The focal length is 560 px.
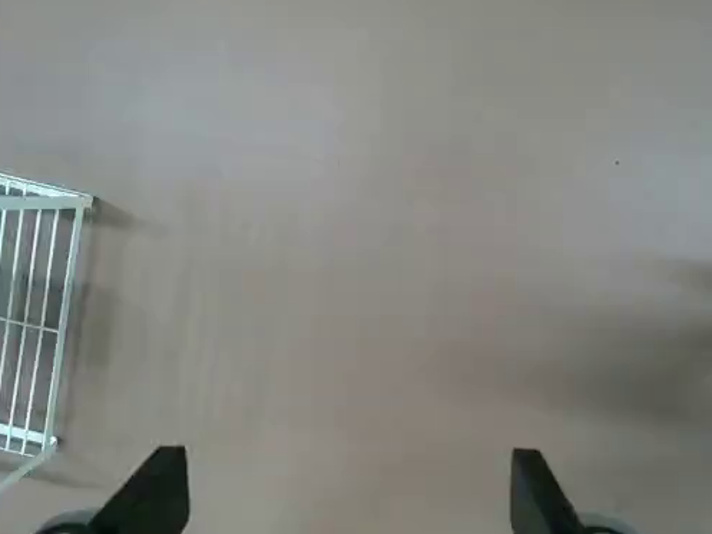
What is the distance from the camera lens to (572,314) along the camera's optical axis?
0.607 metres

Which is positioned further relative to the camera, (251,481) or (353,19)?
(251,481)

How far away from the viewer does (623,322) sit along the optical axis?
603 mm

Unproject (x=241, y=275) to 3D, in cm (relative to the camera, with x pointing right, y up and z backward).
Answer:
(-12.9, -1.0, -63.4)

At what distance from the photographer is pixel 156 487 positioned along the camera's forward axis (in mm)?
123

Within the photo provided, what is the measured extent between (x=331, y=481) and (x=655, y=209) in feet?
1.568

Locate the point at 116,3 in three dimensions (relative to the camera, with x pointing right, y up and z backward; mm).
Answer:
(-259, 286, -615)

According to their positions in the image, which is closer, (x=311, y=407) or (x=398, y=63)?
(x=398, y=63)

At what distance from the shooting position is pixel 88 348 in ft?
2.162

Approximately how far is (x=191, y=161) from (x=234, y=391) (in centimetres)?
26.6

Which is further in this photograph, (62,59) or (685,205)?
(62,59)

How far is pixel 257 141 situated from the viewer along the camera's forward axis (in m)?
0.617

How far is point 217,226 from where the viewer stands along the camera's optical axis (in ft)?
2.070

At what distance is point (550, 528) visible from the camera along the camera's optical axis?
0.102 metres

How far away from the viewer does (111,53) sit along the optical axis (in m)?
0.621

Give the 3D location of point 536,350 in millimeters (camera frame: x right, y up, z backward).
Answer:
(203, -94, -614)

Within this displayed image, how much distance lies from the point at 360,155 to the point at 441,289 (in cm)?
17.3

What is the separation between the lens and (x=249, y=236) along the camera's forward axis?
0.629 m

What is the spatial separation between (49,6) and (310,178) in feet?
1.114

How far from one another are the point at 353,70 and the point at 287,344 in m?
0.311

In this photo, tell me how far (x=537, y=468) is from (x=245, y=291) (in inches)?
21.27
